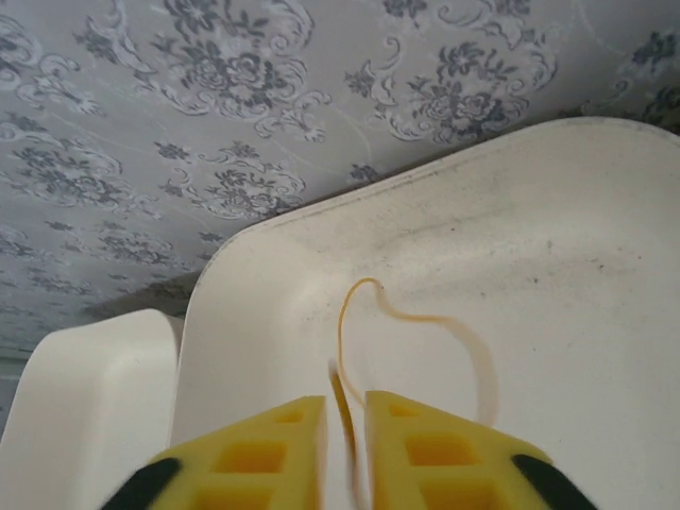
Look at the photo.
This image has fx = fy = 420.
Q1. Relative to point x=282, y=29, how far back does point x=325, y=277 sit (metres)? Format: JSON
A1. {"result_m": 0.149}

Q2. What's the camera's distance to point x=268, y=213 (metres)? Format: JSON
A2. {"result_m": 0.234}

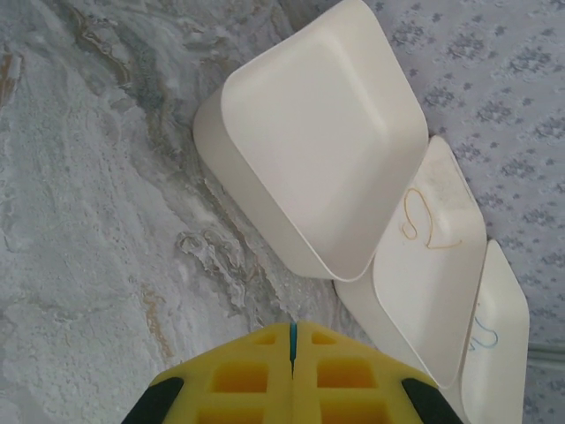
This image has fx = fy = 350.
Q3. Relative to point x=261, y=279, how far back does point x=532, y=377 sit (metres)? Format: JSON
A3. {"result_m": 0.451}

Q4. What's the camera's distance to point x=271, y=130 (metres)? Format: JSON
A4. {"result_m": 0.438}

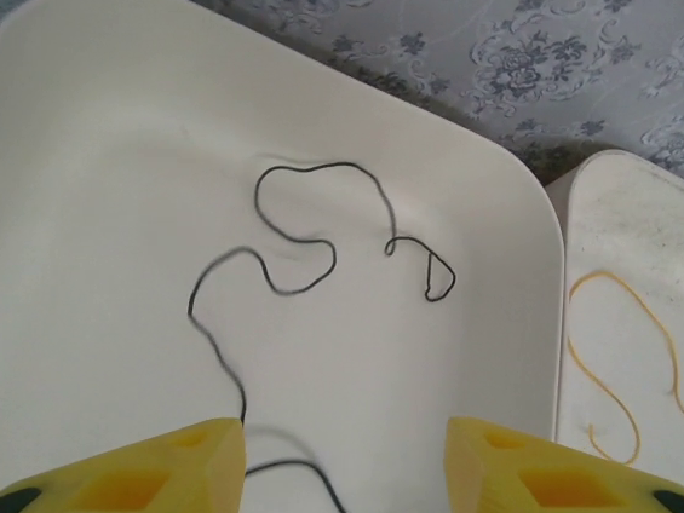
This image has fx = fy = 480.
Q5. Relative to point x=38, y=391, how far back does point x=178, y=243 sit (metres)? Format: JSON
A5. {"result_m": 0.038}

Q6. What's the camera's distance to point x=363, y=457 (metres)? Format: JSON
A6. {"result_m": 0.246}

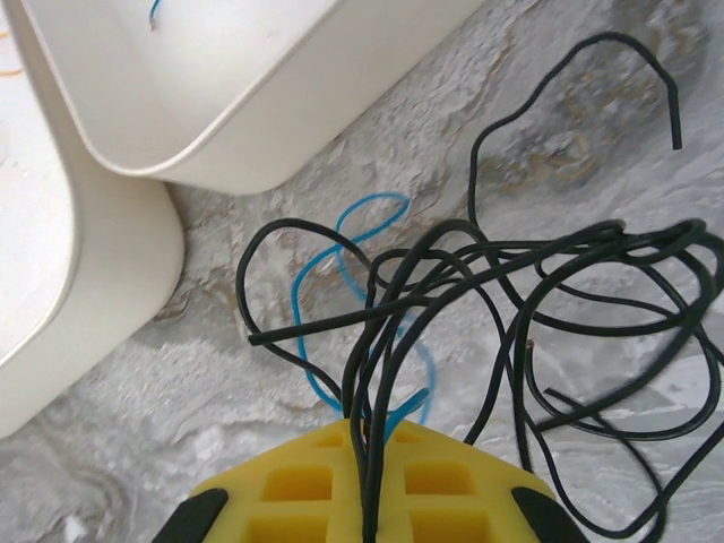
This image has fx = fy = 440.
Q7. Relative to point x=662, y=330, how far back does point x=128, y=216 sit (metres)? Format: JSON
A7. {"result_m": 0.055}

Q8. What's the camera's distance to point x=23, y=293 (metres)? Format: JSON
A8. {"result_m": 0.326}

